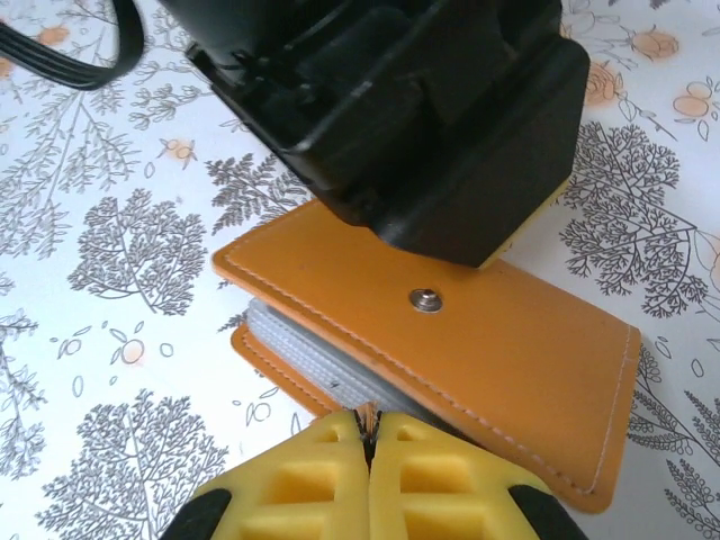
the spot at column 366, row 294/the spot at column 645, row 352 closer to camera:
The spot at column 366, row 294.
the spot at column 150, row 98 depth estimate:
23 cm.
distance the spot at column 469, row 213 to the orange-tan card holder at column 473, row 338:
3 cm.
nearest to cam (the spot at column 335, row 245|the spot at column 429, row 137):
The spot at column 429, row 137.
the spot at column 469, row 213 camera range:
10 cm.
